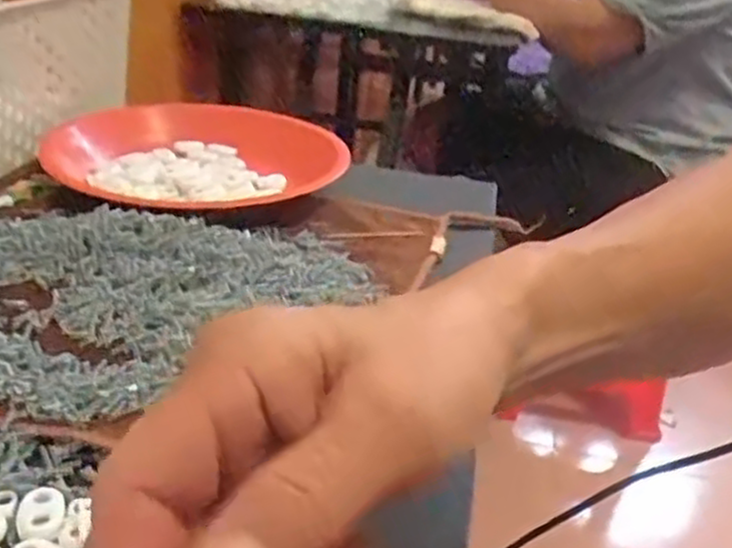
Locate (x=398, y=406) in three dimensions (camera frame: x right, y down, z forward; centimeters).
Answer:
(0.8, 3.1, 18.3)

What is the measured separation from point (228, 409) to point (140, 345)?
191 millimetres

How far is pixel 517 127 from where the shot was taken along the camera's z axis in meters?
1.28

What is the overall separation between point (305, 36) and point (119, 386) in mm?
1029

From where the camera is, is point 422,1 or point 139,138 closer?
point 139,138

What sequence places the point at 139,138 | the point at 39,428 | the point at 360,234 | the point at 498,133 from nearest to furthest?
the point at 39,428
the point at 360,234
the point at 139,138
the point at 498,133

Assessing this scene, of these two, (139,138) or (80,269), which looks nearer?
(80,269)

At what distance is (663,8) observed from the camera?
116.2 centimetres

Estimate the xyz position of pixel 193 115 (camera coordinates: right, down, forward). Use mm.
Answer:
(-135, -124, 608)

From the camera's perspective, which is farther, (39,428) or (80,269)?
(80,269)

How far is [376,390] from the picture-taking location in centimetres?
18.1

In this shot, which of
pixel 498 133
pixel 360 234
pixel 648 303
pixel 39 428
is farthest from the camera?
pixel 498 133

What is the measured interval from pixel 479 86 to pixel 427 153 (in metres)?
0.13

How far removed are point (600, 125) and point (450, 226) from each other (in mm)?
810

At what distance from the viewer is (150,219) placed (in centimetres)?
43.6

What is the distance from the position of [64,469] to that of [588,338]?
194mm

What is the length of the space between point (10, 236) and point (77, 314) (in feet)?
0.30

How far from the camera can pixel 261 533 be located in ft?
0.53

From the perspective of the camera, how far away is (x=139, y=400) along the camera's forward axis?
1.038 ft

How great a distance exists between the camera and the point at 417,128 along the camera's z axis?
1234 mm

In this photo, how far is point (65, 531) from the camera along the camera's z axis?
259 mm

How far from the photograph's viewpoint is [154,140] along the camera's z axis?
586mm

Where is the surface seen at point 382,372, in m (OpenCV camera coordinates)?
(0.004, 0.024, 0.186)
